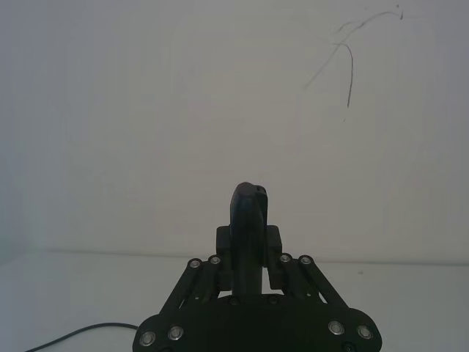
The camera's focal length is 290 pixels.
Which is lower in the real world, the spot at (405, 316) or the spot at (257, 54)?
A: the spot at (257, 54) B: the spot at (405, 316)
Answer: B
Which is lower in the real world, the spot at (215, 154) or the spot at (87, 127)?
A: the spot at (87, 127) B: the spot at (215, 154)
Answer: B
